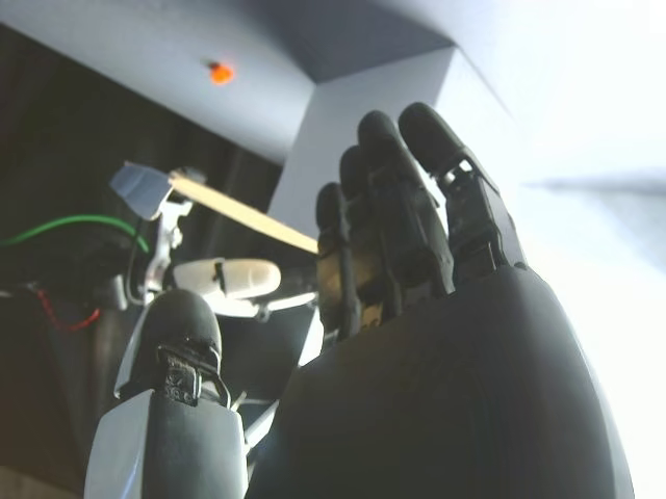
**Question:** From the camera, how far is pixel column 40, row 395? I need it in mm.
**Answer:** 767 mm or so.

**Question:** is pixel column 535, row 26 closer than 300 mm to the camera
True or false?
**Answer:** True

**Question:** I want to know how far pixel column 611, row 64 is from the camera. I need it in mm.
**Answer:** Roughly 204 mm.

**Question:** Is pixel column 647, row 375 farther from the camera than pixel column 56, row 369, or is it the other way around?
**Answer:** pixel column 56, row 369

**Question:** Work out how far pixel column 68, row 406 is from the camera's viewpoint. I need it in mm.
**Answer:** 787 mm.

